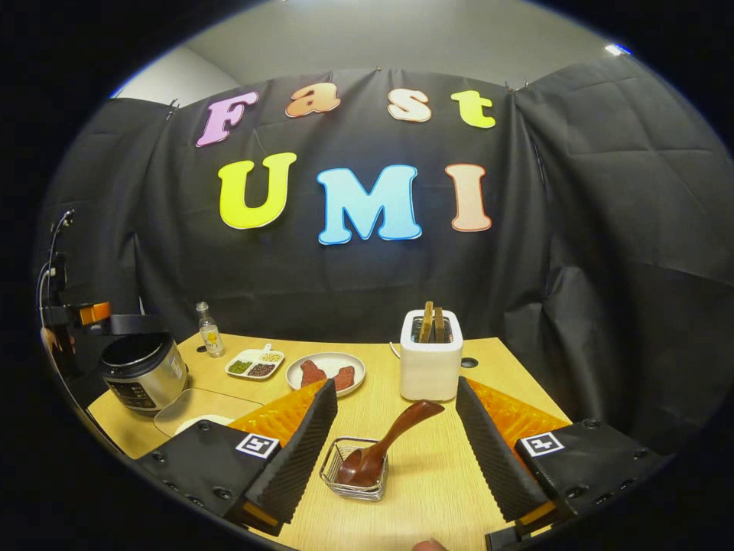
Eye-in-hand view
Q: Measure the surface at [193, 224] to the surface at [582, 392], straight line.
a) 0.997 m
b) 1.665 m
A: b)
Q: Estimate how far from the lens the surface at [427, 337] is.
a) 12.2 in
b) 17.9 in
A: b)
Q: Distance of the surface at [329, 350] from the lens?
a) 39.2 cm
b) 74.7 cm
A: b)
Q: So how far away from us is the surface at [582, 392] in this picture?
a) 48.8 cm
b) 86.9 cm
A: a)
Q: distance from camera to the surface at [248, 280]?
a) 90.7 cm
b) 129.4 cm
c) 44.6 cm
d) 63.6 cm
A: a)
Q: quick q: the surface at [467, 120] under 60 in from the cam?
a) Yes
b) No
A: a)
